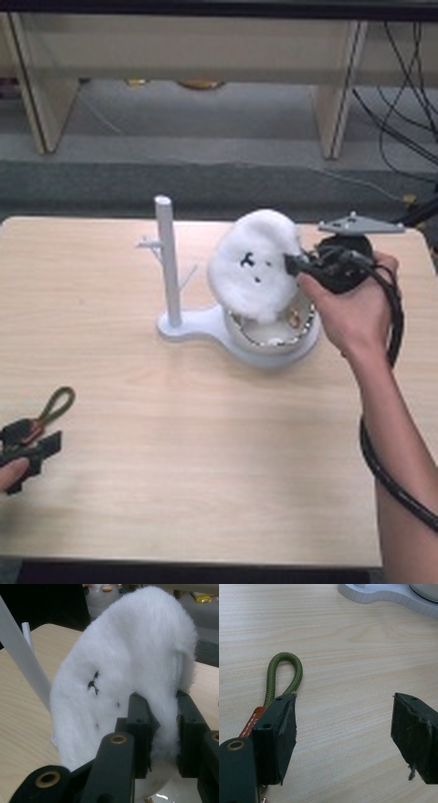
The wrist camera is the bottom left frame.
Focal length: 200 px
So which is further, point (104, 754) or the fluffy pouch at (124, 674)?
fluffy pouch at (124, 674)
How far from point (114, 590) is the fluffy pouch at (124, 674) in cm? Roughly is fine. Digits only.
271
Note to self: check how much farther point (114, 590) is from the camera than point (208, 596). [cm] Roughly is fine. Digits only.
59
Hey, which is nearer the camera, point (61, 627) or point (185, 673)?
point (185, 673)
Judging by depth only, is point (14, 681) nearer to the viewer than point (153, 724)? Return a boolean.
false
